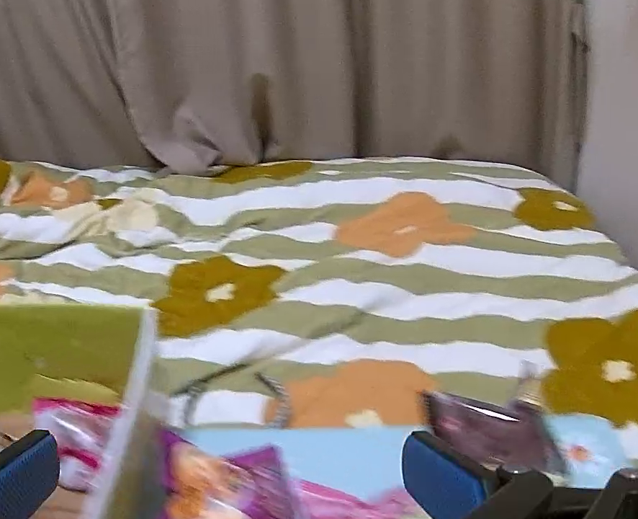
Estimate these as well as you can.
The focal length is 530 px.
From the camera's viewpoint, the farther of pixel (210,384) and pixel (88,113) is pixel (88,113).
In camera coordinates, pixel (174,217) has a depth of 1138 mm.
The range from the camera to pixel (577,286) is 898 mm.
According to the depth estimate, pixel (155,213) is 1128 mm from the camera.
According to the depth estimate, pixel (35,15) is 1191 mm from the camera.
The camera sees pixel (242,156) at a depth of 1391 mm.
